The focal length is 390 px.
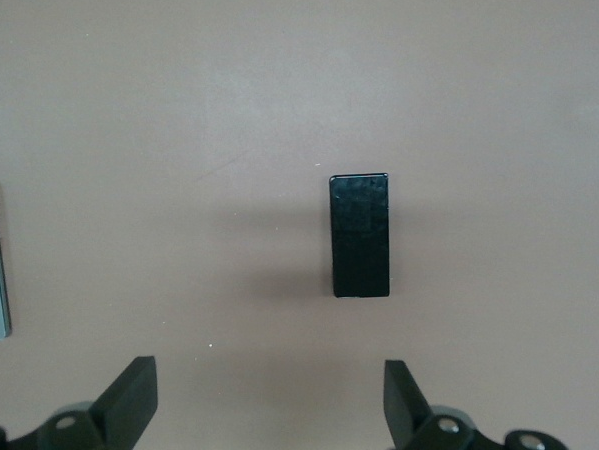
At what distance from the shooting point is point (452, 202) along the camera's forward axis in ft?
1.587

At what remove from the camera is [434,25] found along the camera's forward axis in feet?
1.465

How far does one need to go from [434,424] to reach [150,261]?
0.456 m

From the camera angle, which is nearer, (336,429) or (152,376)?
(152,376)

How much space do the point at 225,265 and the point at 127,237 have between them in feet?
0.426

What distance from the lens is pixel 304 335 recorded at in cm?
51.6

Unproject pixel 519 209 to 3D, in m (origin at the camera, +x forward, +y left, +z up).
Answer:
(0.485, -0.277, 0.019)

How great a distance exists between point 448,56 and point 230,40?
0.256m

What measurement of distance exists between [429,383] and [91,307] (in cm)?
46.9

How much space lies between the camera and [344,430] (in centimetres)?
54.1

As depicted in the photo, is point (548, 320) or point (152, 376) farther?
point (548, 320)

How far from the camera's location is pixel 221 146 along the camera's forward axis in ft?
1.550

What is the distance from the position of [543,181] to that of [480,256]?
120 mm

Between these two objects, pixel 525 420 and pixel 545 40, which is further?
pixel 525 420

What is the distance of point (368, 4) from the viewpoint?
0.443 meters

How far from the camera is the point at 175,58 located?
45.4 cm

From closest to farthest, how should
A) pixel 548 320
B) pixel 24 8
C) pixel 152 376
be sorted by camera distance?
pixel 152 376, pixel 24 8, pixel 548 320

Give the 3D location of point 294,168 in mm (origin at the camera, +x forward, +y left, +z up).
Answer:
(477, 6, 69)

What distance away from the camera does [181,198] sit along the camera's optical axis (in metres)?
0.484

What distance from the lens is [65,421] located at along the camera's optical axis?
105 mm

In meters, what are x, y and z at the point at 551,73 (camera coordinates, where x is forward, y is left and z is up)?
(0.455, -0.298, 0.180)

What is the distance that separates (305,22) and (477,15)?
199 millimetres

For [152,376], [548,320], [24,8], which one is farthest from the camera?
[548,320]
